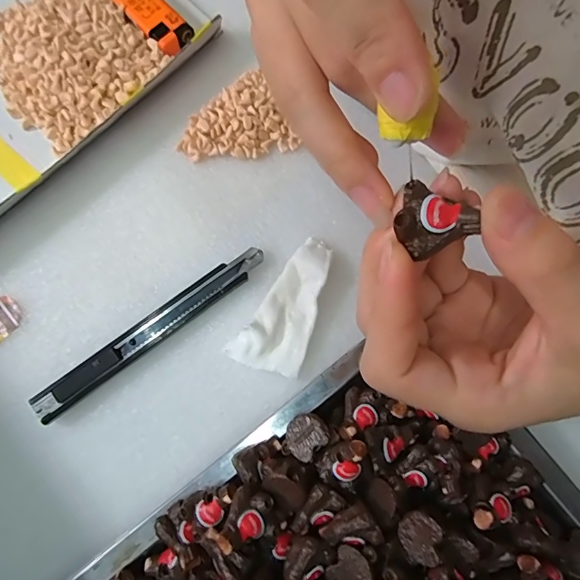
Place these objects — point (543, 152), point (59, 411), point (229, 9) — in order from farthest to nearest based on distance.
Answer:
point (229, 9) → point (59, 411) → point (543, 152)

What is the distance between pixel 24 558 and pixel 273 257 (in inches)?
7.54

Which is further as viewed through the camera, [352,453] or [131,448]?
[131,448]

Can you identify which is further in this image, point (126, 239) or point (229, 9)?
point (229, 9)

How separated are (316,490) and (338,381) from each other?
50 millimetres

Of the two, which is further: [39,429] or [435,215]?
[39,429]

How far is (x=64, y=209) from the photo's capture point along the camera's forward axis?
24.9cm

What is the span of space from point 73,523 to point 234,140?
215 mm

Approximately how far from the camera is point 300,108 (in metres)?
0.137

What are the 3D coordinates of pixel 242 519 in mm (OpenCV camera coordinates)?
(-19, 92, 178)

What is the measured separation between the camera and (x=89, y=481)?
223mm

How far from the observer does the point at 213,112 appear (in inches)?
9.99

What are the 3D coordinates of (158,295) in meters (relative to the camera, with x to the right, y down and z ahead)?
(-0.071, 0.003, 0.241)

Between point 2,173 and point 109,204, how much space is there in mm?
63

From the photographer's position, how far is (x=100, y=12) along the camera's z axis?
25.6 cm

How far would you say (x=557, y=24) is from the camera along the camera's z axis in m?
0.161

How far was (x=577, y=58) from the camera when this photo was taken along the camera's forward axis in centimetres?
15.8

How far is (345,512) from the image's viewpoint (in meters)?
0.187

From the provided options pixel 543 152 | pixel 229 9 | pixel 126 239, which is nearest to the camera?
pixel 543 152

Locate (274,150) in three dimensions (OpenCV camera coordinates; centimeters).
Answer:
(-0.9, -8.0, 25.7)

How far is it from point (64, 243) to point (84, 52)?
4.15 inches

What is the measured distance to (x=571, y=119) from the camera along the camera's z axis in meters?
0.174

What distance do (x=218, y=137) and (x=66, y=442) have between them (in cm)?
18.1
